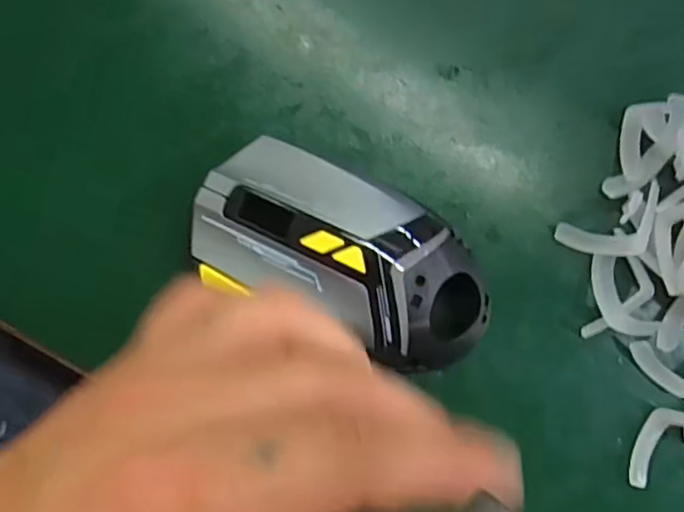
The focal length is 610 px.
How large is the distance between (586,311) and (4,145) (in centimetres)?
61.8

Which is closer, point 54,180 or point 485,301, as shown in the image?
point 485,301

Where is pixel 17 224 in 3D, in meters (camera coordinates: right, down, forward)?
(-0.355, -0.035, 0.664)

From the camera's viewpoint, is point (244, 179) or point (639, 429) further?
point (639, 429)

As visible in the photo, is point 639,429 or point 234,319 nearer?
point 234,319

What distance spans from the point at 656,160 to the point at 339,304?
0.505 ft

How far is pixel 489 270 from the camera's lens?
0.251 m

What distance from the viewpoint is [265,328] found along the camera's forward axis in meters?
0.164

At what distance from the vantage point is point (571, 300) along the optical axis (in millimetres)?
256

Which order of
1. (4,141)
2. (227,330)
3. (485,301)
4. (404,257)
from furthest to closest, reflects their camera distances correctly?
(4,141) → (485,301) → (404,257) → (227,330)

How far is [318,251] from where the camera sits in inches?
8.17

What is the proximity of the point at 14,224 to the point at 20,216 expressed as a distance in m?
0.011

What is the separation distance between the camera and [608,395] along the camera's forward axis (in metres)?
0.263

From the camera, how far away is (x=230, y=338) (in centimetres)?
16.0

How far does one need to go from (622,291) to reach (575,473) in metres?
0.082

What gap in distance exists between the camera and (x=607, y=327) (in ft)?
0.840

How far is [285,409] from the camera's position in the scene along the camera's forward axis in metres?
0.141

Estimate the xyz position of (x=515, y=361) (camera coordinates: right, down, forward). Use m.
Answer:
(0.073, 0.045, 0.256)

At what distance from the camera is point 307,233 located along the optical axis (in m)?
0.209

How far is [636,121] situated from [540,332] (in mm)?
96

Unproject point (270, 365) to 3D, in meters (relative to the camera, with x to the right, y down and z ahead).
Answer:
(-0.018, 0.028, 0.154)

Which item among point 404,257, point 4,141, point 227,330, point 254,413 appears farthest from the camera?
point 4,141

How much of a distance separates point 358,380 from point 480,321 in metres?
0.093
